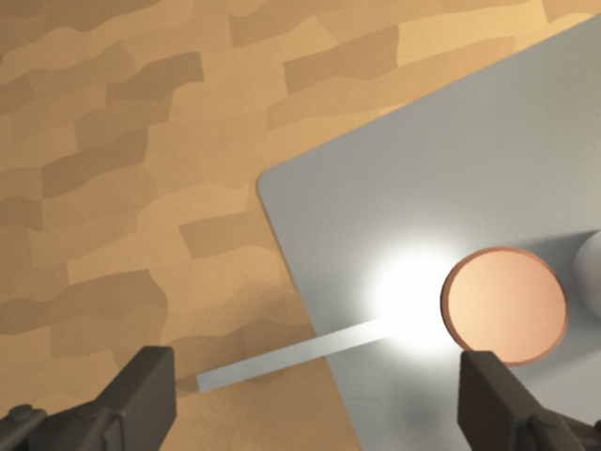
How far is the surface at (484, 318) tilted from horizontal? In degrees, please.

0

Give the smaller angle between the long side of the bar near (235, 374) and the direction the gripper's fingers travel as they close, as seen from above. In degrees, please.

18

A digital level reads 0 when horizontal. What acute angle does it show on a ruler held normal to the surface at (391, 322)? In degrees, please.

90

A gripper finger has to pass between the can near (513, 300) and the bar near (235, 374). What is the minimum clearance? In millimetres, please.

11

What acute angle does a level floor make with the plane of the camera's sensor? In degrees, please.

15

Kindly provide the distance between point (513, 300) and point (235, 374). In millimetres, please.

221

